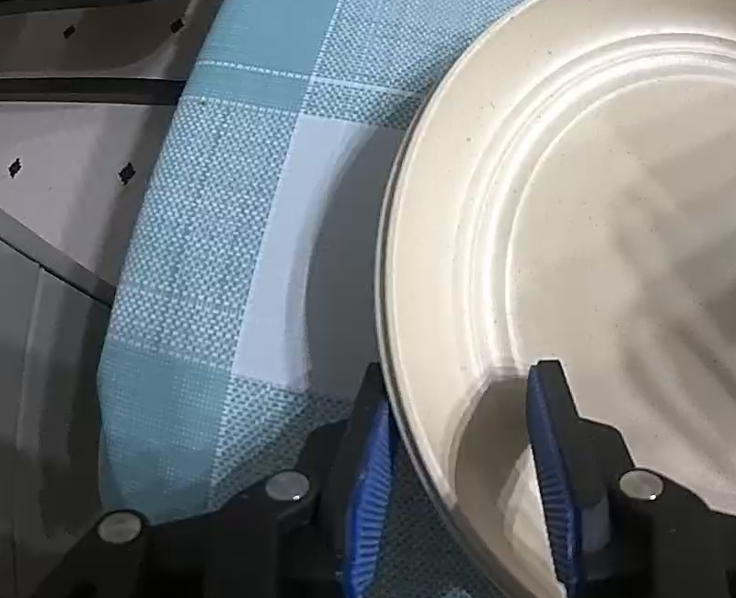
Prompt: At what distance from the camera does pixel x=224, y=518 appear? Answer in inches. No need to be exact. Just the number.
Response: 3

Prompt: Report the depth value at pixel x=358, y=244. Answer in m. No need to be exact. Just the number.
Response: 0.15

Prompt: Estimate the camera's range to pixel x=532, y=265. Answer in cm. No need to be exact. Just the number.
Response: 13

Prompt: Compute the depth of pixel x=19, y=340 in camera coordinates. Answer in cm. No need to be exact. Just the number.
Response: 28

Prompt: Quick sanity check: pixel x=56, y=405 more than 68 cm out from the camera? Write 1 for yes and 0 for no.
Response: 0

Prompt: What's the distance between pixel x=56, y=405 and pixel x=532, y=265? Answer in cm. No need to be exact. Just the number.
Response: 32

